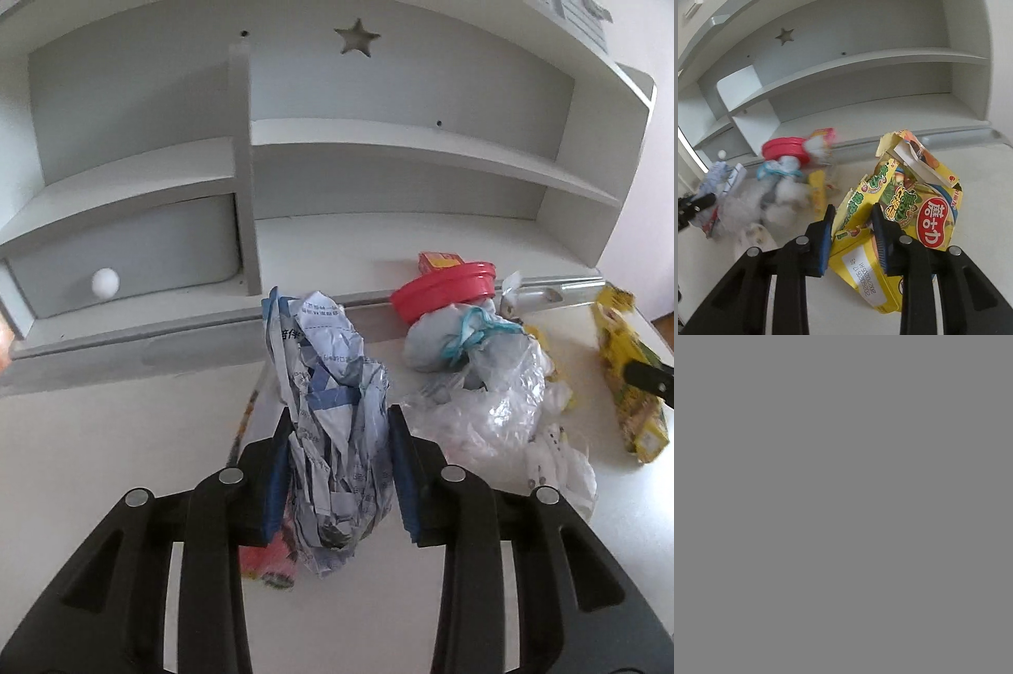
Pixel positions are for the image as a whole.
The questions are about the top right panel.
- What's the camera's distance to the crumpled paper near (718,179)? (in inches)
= 8.3
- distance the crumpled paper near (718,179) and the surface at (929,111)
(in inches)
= 15.8
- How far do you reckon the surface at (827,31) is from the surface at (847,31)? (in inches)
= 1.8
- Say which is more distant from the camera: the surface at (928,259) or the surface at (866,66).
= surface at (866,66)
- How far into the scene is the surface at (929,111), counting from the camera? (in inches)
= 11.2
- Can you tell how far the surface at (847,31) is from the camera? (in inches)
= 10.4
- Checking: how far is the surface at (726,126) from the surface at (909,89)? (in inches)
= 17.1
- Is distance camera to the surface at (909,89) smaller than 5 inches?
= No.
